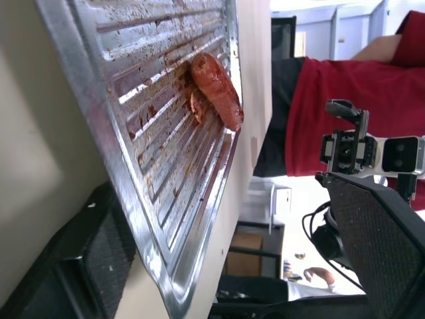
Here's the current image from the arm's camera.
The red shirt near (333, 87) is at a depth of 0.777m.
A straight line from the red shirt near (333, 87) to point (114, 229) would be 0.841m long.
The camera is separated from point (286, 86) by 0.807m.
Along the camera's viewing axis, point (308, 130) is 0.769m out.
